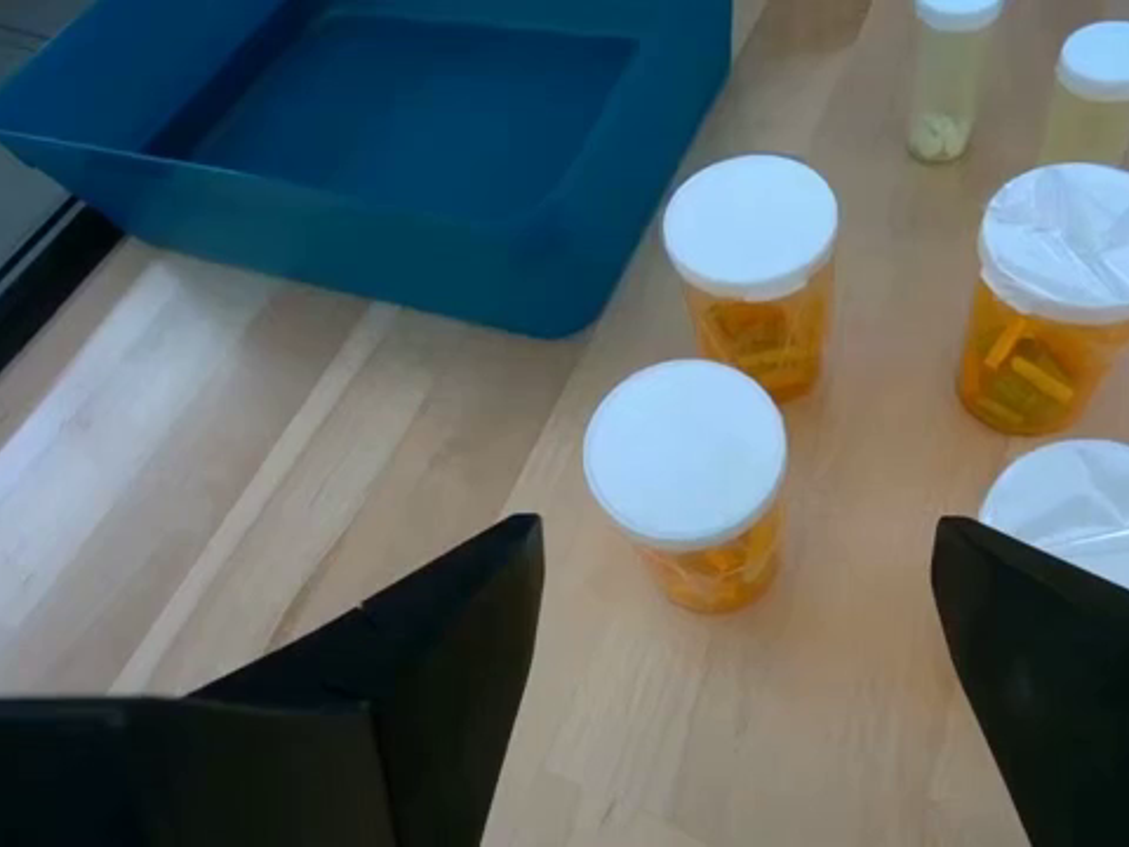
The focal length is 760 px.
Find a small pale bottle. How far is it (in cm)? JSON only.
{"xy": [1111, 62], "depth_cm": 21.5}
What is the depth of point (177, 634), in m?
0.24
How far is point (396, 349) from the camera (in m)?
0.29
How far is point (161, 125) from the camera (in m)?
0.35
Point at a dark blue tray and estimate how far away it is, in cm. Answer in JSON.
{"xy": [405, 151], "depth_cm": 34.3}
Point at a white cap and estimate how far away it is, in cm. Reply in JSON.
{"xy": [1094, 502], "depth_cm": 14.5}
